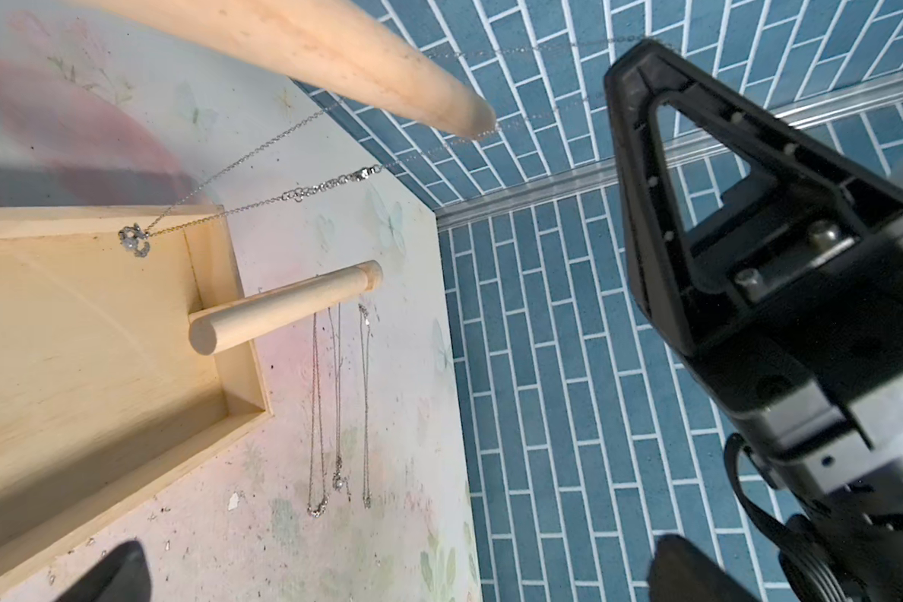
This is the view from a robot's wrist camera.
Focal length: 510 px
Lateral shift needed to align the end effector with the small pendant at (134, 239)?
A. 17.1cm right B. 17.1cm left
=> B
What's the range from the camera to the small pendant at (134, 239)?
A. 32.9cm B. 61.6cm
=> A
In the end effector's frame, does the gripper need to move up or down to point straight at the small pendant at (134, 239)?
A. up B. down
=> B
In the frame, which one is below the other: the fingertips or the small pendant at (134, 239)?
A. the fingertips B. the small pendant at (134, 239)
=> A
